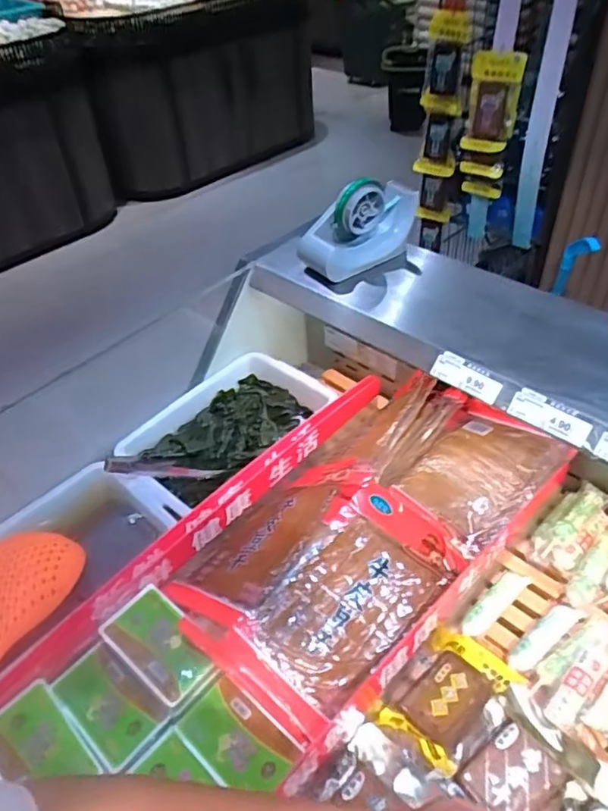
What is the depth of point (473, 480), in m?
0.872
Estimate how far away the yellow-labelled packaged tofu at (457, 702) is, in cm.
73.1
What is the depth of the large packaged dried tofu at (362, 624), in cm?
76.4
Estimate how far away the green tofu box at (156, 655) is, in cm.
73.9
